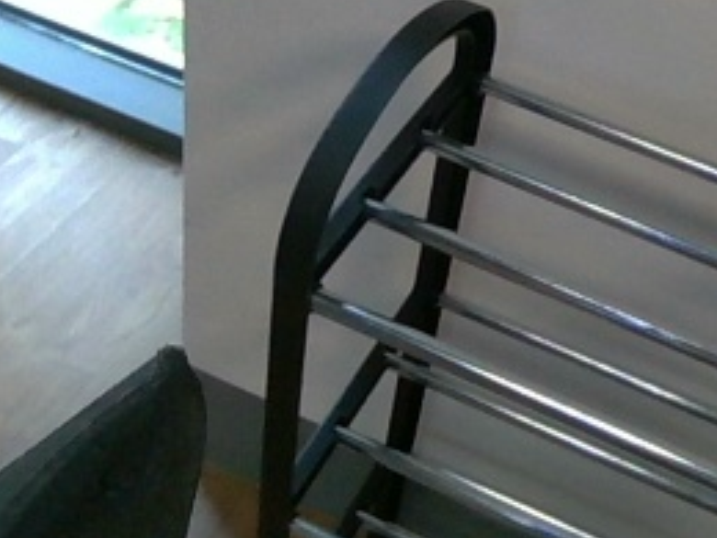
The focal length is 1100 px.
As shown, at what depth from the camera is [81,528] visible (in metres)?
0.085

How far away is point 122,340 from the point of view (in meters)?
1.136

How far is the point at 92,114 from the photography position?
4.510ft

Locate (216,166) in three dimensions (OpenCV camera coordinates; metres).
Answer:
(-0.087, -0.065, 0.712)

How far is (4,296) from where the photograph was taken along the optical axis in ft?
3.831

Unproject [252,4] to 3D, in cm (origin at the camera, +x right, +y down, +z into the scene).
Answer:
(-5.8, -14.8, 62.0)

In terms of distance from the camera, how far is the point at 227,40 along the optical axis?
2.115 ft

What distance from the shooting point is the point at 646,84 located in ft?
1.686

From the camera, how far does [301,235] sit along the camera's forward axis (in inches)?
15.83

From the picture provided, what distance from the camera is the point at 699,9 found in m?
0.481

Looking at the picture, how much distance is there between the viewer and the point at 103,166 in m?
1.325

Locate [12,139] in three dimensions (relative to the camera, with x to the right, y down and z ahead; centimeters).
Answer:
(-39.5, -15.4, 134.7)
